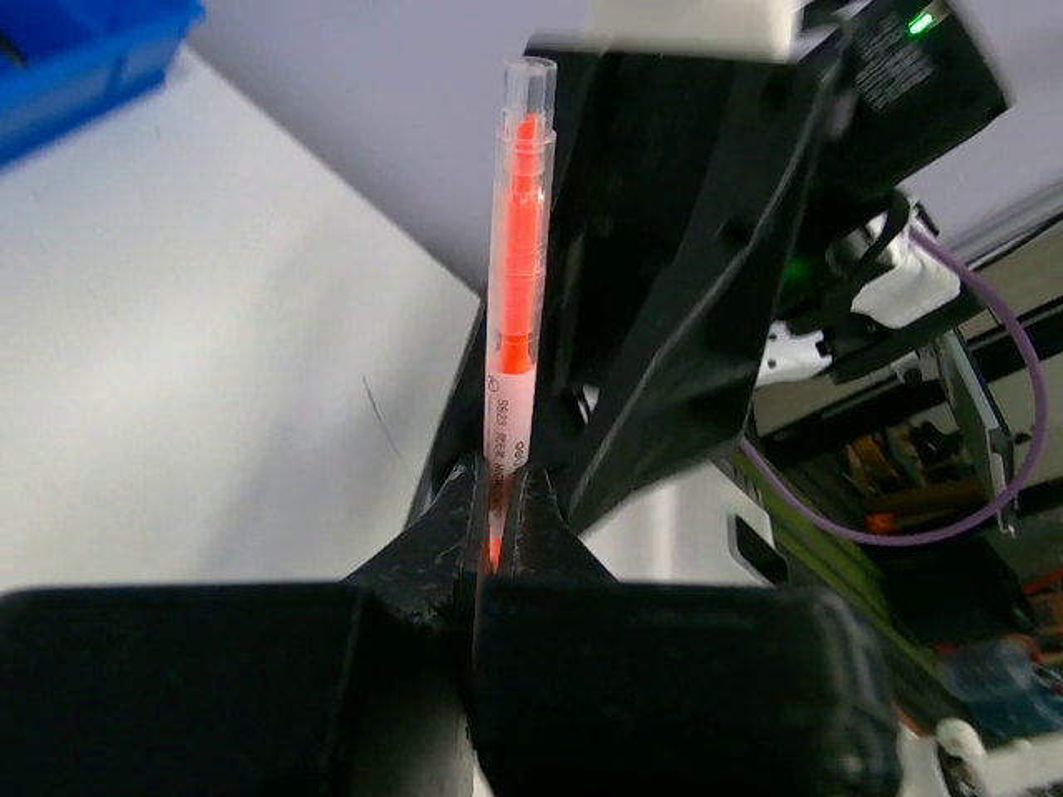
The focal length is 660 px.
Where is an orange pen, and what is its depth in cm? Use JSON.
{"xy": [522, 166], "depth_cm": 10.6}
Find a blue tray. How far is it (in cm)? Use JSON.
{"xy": [75, 57], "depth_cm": 41.5}
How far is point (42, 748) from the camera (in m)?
0.029
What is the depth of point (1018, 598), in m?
3.635
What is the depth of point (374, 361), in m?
0.597
